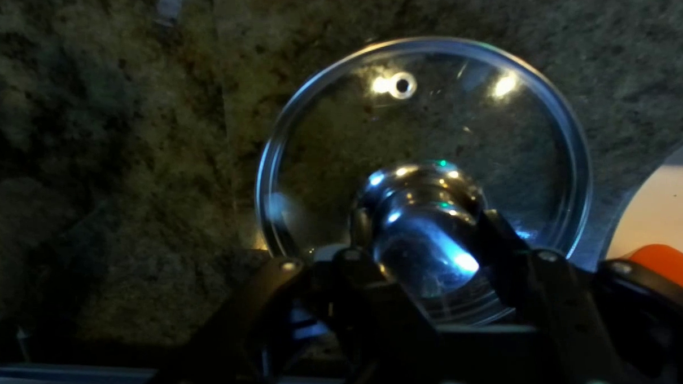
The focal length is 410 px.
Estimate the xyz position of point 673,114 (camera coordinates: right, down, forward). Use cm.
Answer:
(14.5, -3.4, 17.9)

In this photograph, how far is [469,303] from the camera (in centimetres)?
21.7

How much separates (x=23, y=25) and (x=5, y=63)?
0.068 feet

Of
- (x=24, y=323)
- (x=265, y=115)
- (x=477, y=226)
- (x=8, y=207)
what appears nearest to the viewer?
(x=477, y=226)

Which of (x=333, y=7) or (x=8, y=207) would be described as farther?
(x=8, y=207)

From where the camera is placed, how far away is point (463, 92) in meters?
0.179

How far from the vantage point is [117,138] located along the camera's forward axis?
7.77 inches

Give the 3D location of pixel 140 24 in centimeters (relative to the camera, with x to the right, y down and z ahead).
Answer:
(-8.4, -7.0, 17.5)

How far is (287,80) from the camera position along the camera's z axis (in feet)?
0.595

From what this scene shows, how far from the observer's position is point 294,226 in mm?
211

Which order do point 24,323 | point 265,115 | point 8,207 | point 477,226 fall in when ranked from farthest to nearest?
point 24,323
point 8,207
point 265,115
point 477,226

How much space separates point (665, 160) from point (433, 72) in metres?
0.116

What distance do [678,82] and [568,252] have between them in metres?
0.088

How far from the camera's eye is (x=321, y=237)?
21.4 cm

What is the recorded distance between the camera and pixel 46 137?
19.9 cm

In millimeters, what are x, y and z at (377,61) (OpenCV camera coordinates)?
(15, -55, 174)

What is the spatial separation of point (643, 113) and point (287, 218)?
0.554ft

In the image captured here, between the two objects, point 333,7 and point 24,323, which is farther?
point 24,323

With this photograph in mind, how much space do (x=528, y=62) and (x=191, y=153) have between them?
0.157m

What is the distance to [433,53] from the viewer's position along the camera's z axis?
172 millimetres

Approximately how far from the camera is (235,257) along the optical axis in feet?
0.730

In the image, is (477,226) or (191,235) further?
(191,235)
